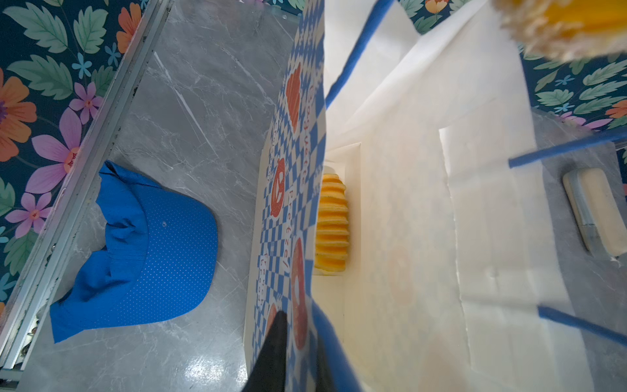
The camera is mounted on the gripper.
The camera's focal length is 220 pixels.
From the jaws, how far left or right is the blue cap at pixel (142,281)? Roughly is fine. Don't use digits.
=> left nineteen centimetres
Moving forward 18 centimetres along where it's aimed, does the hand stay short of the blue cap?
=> no
